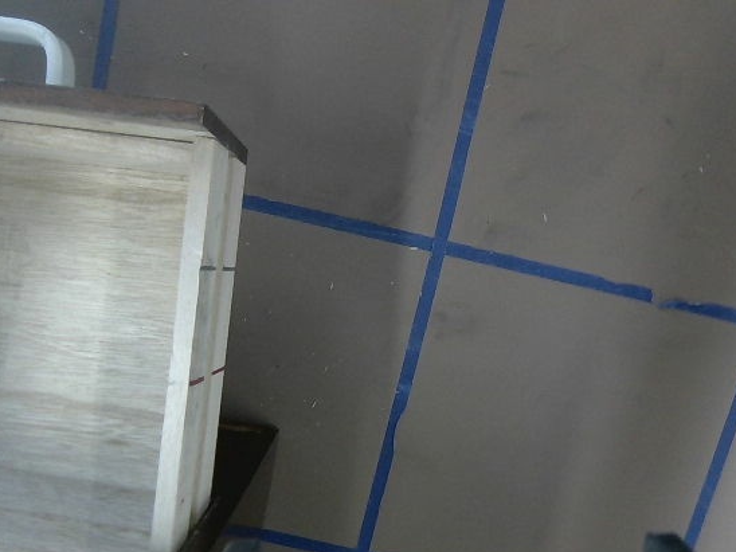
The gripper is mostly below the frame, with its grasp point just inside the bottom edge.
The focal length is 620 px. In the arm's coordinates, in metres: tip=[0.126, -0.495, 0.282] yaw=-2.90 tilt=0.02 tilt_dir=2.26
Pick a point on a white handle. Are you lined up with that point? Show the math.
White handle: at (35, 30)
Where the gripper would land: (419, 357)
Gap right in the image ≈ -0.171 m
Gap up in the image ≈ 0.178 m
Image right, in the arm's axes = (cos(yaw), sin(yaw)) = (cos(-2.90), sin(-2.90)) = (-0.971, -0.239)
Image up, in the arm's axes = (-sin(yaw), cos(yaw)) = (0.239, -0.971)
Move = gap right × image right + gap up × image up = -0.171 × (-0.971, -0.239) + 0.178 × (0.239, -0.971) = (0.209, -0.132) m
New position = tip + move = (0.126, -0.495) + (0.209, -0.132) = (0.335, -0.627) m
Length of the move = √(0.209² + (-0.132)²) = 0.247 m
Lined up (within 0.02 m)? 0.247 ≥ 0.02, so no
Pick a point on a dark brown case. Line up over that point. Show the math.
Dark brown case: at (233, 496)
Where the gripper would land: (419, 357)
Gap right in the image ≈ -0.109 m
Gap up in the image ≈ -0.058 m
Image right, in the arm's axes = (cos(yaw), sin(yaw)) = (cos(-2.90), sin(-2.90)) = (-0.971, -0.239)
Image up, in the arm's axes = (-sin(yaw), cos(yaw)) = (0.239, -0.971)
Move = gap right × image right + gap up × image up = -0.109 × (-0.971, -0.239) + (-0.058) × (0.239, -0.971) = (0.092, 0.082) m
New position = tip + move = (0.126, -0.495) + (0.092, 0.082) = (0.218, -0.413) m
Length of the move = √(0.092² + 0.082²) = 0.123 m
Already lined up (within 0.02 m)? 0.123 ≥ 0.02, so no
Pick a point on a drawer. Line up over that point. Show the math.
Drawer: at (78, 336)
Where the gripper would land: (419, 357)
Gap right in the image ≈ -0.178 m
Gap up in the image ≈ 0.037 m
Image right, in the arm's axes = (cos(yaw), sin(yaw)) = (cos(-2.90), sin(-2.90)) = (-0.971, -0.239)
Image up, in the arm's axes = (-sin(yaw), cos(yaw)) = (0.239, -0.971)
Move = gap right × image right + gap up × image up = -0.178 × (-0.971, -0.239) + 0.037 × (0.239, -0.971) = (0.182, 0.007) m
New position = tip + move = (0.126, -0.495) + (0.182, 0.007) = (0.308, -0.488) m
Length of the move = √(0.182² + 0.007²) = 0.182 m
Already lined up (within 0.02 m)? 0.182 ≥ 0.02, so no
